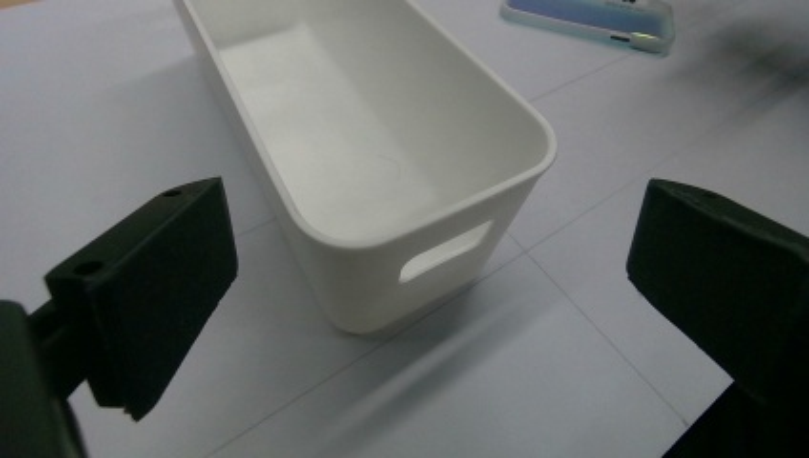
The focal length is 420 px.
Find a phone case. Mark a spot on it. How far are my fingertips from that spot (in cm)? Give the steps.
Where the fingertips would meet: at (423, 211), depth ≈ 10.8 cm
Phone case: at (590, 21), depth ≈ 36.6 cm
Forward = object depth − fingertip depth = 36.6 − 10.8 = 25.8 cm
Right of the fingertips ≈ 16.1 cm
Down from the fingertips ≈ -18.0 cm
Total distance = √(forward² + right² + down²) = √(25.8² + 16.1² + (-18.0)²) = 35.3 cm
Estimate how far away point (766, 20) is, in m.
0.387
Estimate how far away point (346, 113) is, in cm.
28.1
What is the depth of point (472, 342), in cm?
20.2
